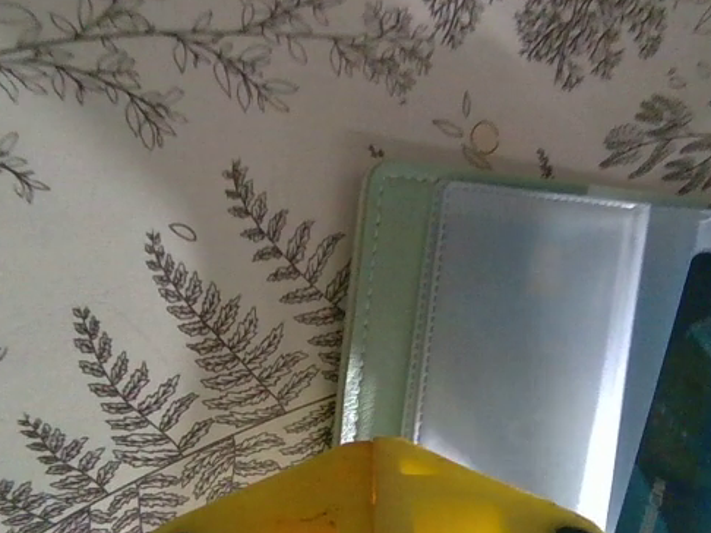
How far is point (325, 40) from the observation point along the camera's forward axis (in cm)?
11.1

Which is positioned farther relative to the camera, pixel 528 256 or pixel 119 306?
pixel 528 256

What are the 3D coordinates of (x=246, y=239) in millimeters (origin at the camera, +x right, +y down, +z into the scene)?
(-21, -5, 111)

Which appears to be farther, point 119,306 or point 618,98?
point 618,98

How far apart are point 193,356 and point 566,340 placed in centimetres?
8.8

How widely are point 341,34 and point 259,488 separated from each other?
0.084 metres

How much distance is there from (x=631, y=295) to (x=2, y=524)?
0.144 metres

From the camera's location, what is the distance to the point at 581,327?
140 mm

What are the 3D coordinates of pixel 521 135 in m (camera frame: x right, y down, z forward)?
(0.038, -0.030, 0.131)

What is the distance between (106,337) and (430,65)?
0.084m

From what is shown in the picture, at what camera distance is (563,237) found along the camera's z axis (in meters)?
0.134

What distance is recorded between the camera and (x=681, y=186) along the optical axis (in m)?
0.152

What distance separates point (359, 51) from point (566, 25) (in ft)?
0.176

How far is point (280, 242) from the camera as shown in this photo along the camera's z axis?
4.46 inches

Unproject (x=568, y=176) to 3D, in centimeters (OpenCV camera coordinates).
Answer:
(5.2, -2.2, 13.8)

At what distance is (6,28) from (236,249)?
0.052 m

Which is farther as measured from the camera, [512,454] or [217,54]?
[512,454]

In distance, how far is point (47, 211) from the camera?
0.319ft

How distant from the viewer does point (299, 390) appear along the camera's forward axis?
0.119 metres

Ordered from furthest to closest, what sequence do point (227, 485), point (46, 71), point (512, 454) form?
point (512, 454) > point (227, 485) > point (46, 71)

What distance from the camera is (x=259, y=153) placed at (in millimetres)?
109

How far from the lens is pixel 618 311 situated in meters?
0.143

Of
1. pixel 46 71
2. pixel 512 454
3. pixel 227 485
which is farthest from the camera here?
pixel 512 454
